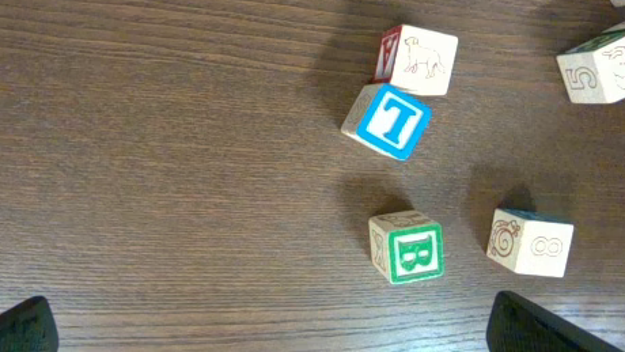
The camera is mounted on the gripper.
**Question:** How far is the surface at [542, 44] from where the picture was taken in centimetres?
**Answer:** The camera is 27 cm from the surface at [542, 44].

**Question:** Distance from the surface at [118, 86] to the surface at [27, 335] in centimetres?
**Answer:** Roughly 17 cm in a straight line.

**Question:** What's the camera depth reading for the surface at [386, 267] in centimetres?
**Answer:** 25 cm.

